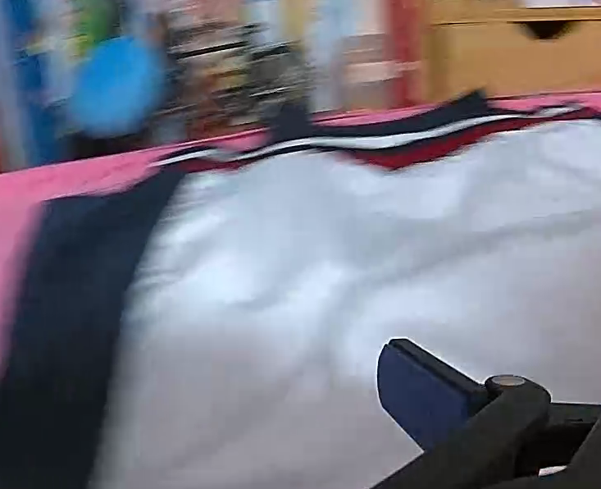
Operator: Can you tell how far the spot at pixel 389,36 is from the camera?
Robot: 493 mm, roughly.
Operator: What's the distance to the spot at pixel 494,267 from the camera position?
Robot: 259 mm from the camera.
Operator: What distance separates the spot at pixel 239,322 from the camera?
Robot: The depth is 259 mm.
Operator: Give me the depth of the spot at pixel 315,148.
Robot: Roughly 393 mm from the viewpoint.
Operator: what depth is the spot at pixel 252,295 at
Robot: The spot at pixel 252,295 sits about 272 mm away.
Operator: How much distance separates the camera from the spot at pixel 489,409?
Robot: 91 mm or so.
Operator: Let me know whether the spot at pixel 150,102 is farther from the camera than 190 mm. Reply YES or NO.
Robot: YES
